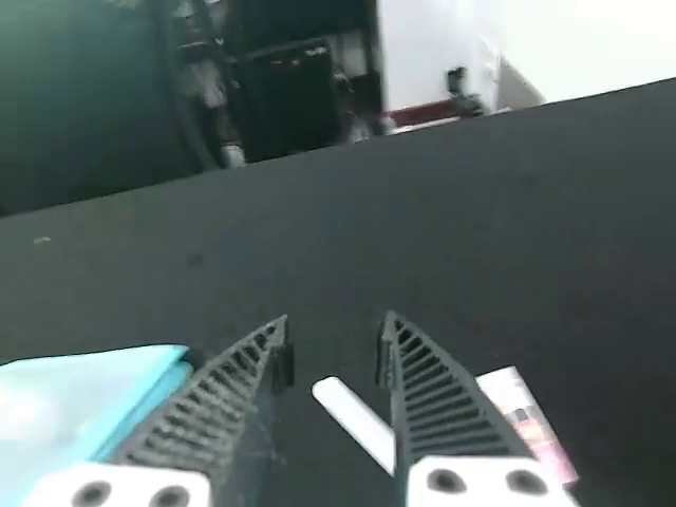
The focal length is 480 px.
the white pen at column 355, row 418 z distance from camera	25.2 cm
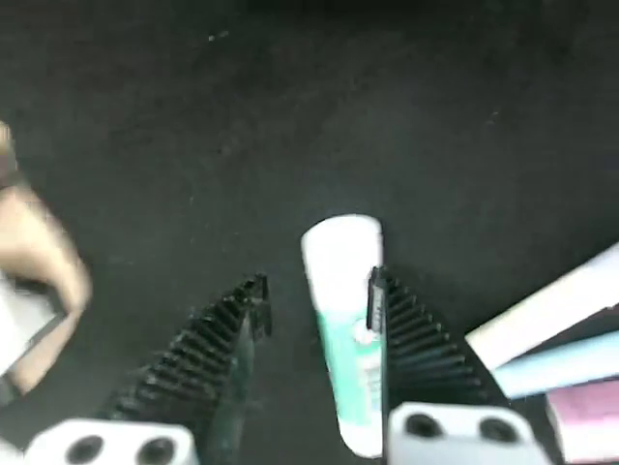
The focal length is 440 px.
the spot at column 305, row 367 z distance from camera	16.8 cm
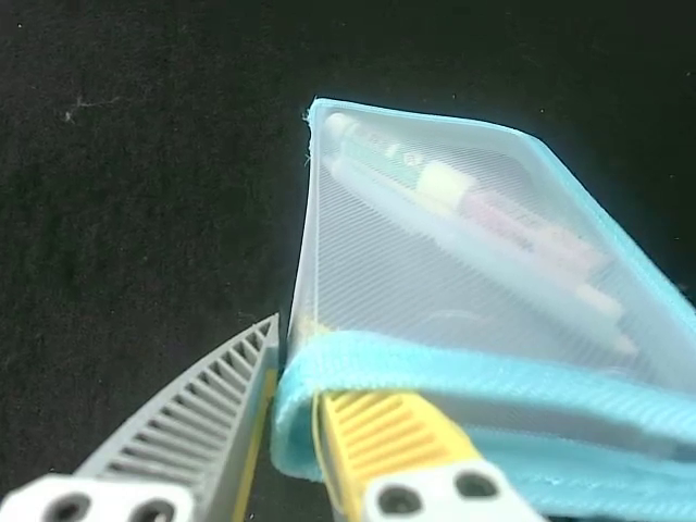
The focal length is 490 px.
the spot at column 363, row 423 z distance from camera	9.6 cm
